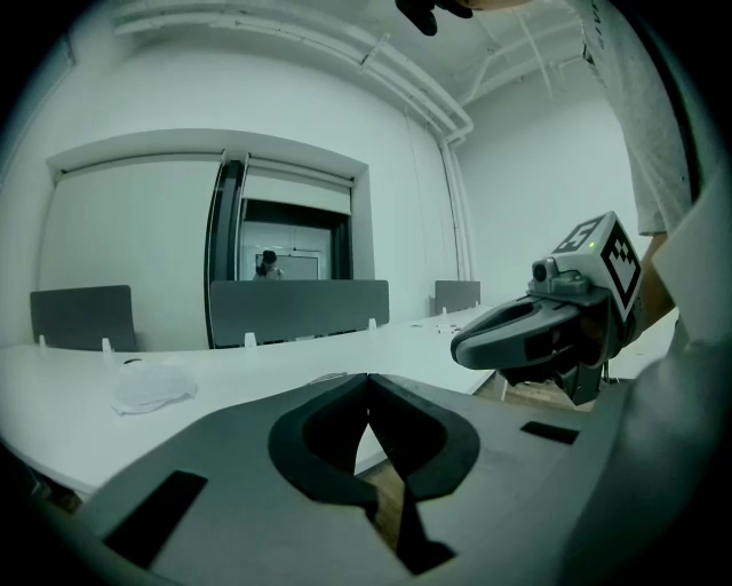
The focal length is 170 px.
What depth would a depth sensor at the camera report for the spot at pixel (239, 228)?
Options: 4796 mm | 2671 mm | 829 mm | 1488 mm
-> 829 mm
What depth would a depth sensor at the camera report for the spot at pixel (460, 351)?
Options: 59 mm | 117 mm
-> 117 mm
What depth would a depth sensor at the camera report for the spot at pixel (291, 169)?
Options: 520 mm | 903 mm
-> 903 mm
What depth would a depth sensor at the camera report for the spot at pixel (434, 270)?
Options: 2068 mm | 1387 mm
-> 1387 mm
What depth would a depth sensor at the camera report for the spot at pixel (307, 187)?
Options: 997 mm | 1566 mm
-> 997 mm
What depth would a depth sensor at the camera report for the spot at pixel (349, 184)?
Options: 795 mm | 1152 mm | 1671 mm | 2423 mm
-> 1152 mm
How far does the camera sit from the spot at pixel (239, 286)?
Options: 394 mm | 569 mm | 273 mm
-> 569 mm
